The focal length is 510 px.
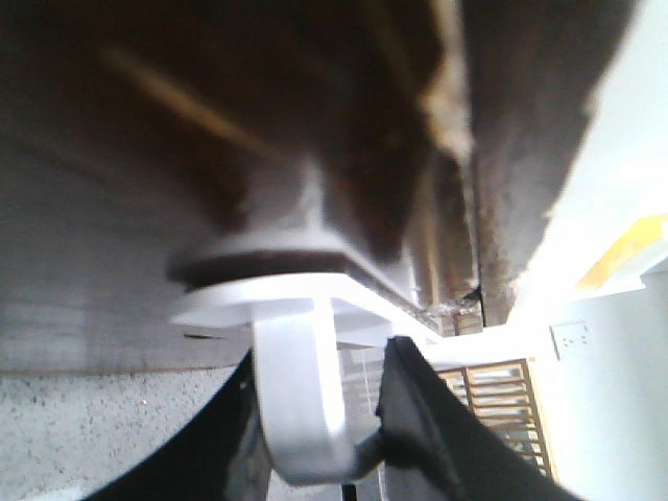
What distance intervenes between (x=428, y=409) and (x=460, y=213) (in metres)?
0.033

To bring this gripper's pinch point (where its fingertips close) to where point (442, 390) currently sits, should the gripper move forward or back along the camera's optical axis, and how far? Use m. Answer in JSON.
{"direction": "back", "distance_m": 0.025}

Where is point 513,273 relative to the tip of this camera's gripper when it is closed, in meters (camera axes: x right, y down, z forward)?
(0.050, -0.021, 0.028)

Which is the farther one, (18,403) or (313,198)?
(18,403)

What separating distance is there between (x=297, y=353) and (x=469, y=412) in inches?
1.17

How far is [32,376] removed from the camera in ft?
0.777

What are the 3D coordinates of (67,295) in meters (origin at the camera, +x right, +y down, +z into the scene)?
(-0.044, 0.011, 0.085)

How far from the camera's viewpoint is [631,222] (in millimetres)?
117

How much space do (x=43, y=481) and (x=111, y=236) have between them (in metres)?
0.227

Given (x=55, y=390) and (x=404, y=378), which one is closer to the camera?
(x=404, y=378)

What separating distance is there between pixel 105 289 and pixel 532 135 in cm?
6.8

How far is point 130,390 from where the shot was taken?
0.976 feet

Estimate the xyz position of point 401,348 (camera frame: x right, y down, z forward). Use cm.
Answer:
(1.4, 2.5, 10.7)

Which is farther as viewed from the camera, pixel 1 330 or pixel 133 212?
pixel 1 330

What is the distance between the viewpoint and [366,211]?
6.7 cm

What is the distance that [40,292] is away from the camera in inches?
3.18

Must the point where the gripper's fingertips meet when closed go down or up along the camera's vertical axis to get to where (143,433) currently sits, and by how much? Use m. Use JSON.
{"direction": "down", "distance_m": 0.087}

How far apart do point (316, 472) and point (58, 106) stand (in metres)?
0.072

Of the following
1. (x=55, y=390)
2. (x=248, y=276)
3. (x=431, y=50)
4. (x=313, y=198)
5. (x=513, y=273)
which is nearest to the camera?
(x=431, y=50)

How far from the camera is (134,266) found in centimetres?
7.4

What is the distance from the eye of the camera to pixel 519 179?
0.069 m

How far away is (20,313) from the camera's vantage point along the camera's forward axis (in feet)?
0.304

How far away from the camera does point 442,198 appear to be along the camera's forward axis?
0.068 meters

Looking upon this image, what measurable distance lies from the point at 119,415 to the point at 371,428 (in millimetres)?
227

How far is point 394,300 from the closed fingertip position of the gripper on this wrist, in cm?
3.3

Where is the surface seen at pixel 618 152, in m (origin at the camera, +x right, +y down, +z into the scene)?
(0.037, -0.010, 0.068)

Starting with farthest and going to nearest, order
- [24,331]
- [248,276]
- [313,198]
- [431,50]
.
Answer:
[24,331]
[248,276]
[313,198]
[431,50]
